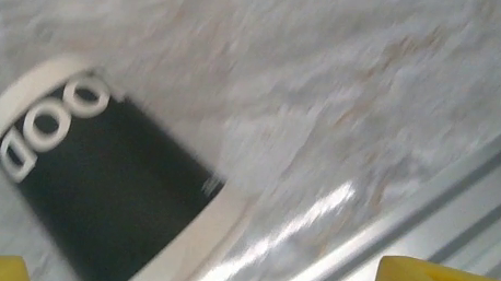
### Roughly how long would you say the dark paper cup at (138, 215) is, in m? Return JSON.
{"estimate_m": 0.108}

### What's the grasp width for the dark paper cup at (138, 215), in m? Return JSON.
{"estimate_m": 0.063}

